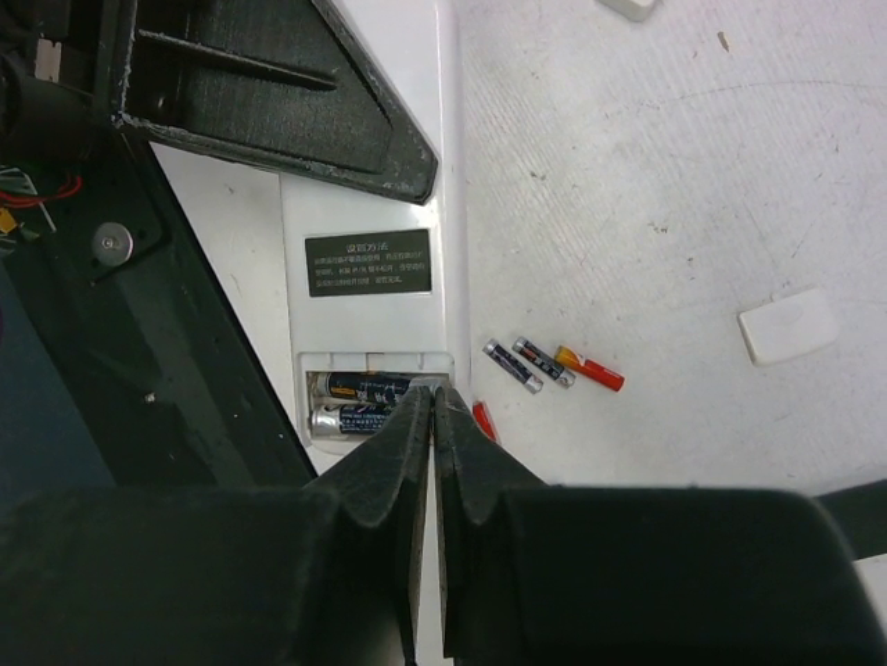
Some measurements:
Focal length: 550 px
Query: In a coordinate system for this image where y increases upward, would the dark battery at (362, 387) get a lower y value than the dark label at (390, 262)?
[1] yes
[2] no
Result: [1] yes
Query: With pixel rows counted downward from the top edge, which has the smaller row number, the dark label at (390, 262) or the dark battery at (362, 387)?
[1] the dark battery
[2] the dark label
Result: [2] the dark label
